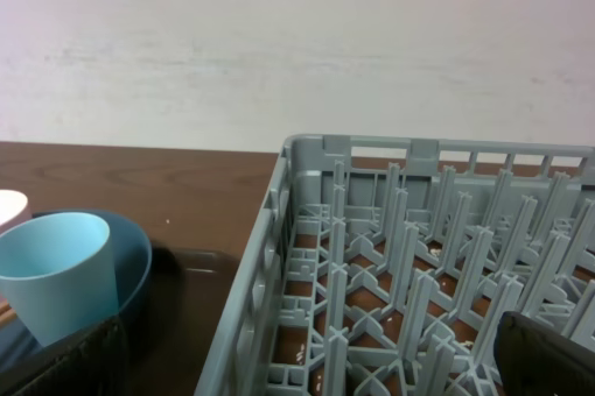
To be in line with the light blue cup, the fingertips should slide 0.194 m left.
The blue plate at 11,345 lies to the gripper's left.
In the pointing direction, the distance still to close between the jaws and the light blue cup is 0.169 m.
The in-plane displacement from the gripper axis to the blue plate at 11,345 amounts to 0.220 m left and 0.141 m down.
